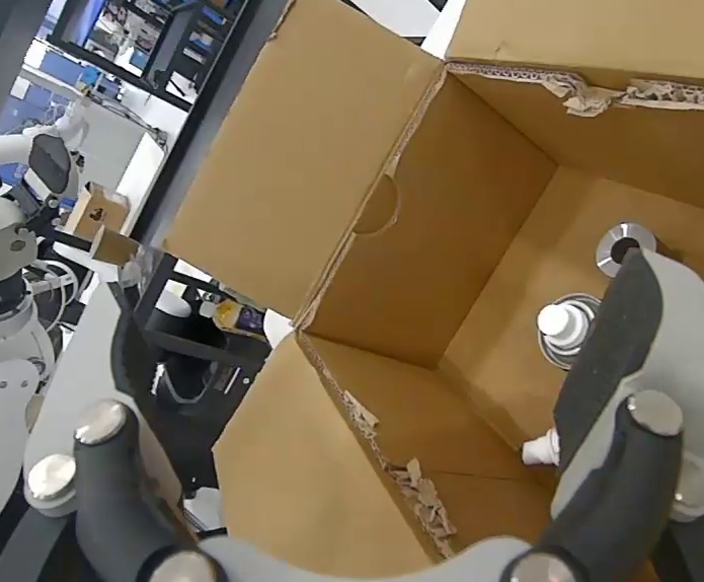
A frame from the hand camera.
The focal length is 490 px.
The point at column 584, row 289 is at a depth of 362 mm.
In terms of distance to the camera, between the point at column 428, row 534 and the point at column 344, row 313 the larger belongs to the point at column 344, row 313.
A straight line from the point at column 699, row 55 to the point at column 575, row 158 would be 195 mm long.
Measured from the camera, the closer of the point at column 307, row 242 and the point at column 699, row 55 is the point at column 699, row 55.
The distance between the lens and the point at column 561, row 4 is 244 mm.
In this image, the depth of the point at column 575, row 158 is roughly 371 mm.
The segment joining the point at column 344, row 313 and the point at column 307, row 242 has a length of 63 mm.
